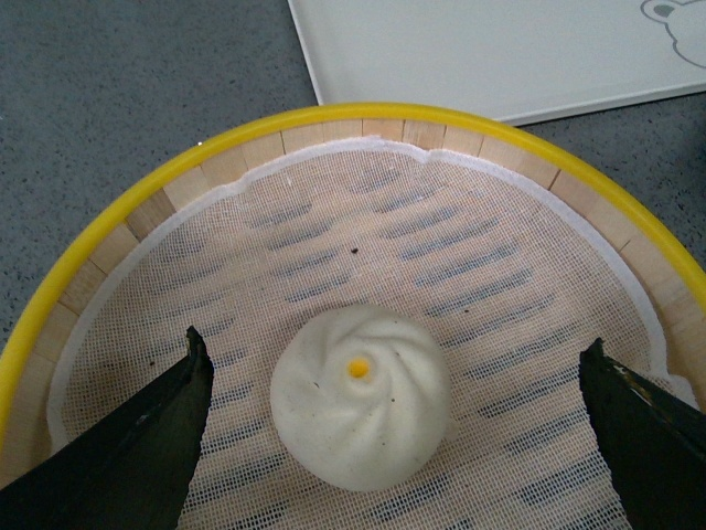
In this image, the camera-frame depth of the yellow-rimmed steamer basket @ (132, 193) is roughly 6.2 inches.
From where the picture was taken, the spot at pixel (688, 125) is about 10.5 inches away.
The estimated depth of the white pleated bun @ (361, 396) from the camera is 4.8 inches.
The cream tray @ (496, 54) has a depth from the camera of 12.0 inches.
